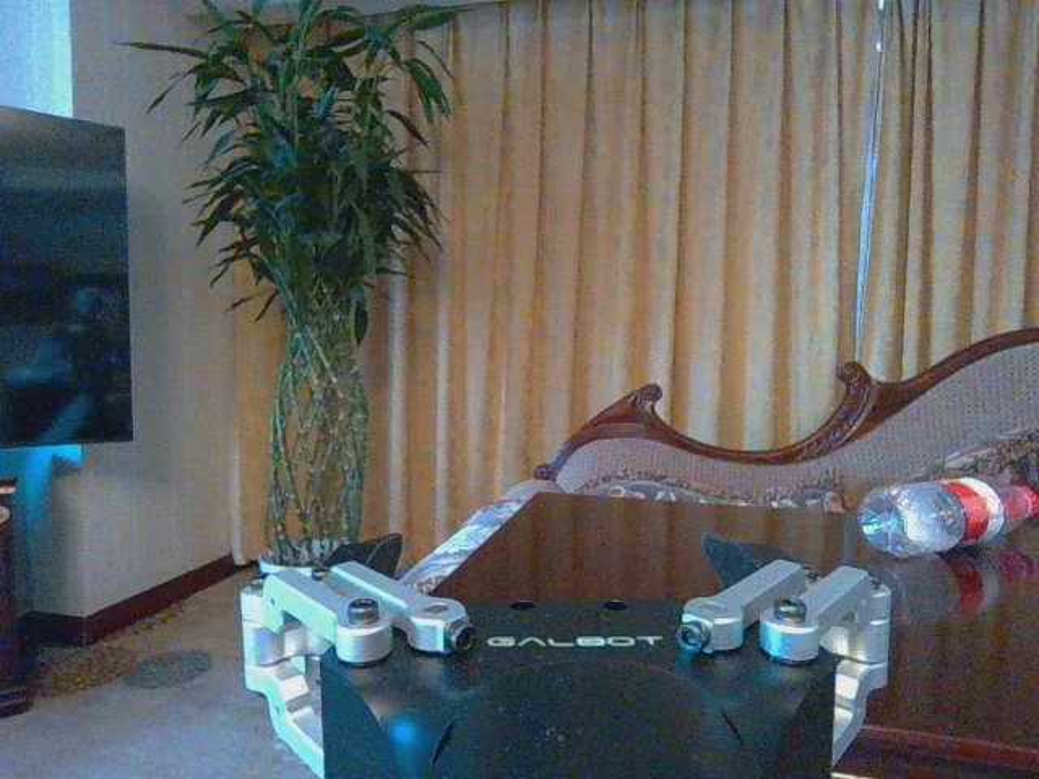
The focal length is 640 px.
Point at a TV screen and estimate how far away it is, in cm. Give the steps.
Location: (64, 276)
Edges: (67, 119), (67, 442)
Size in the image = 442 - 119 = 323 px
Real size ~ 93.2 cm
Distance = focal length * real size / size in the image = 640 * 93.2 / 323 = 184.7 cm
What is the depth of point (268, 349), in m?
2.744
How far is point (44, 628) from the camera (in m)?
2.127
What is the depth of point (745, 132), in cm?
230.3
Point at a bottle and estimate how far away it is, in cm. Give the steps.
Location: (942, 512)
Edges: (945, 479), (952, 550)
Size in the image = sqrt((952 - 945)**2 + (550 - 479)**2) = 71 px
Real size ~ 6.4 cm
Distance = focal length * real size / size in the image = 640 * 6.4 / 71 = 57.7 cm
